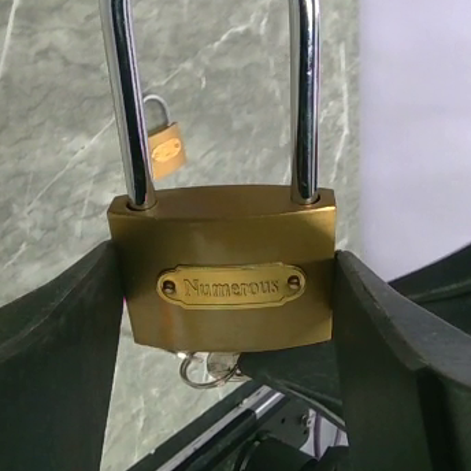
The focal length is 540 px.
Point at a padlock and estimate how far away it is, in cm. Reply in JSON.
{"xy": [227, 264], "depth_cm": 13.4}
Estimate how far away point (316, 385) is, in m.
0.163
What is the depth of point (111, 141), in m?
0.357
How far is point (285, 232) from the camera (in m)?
0.132
